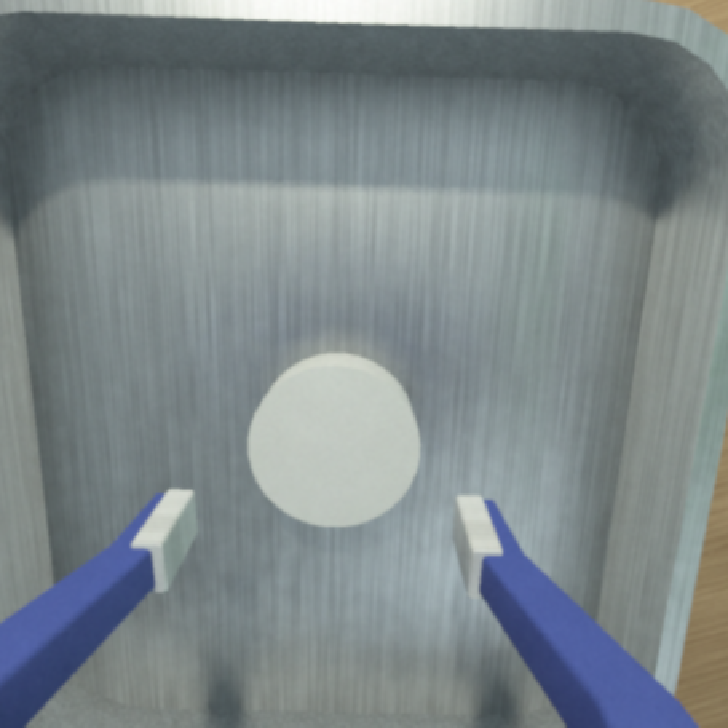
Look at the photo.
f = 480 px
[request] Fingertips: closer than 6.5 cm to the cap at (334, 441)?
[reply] yes
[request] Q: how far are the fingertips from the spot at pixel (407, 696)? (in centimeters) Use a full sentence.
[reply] The spot at pixel (407, 696) sits 13.1 cm from the gripper's fingertips.
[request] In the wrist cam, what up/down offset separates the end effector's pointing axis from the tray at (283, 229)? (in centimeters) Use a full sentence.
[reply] In the gripper's frame, the tray at (283, 229) sits relative to its pointing line, up or down, at 7.3 cm up.
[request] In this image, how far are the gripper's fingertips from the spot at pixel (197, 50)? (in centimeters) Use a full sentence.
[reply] The spot at pixel (197, 50) lies roughly 13.8 cm from the fingertips.
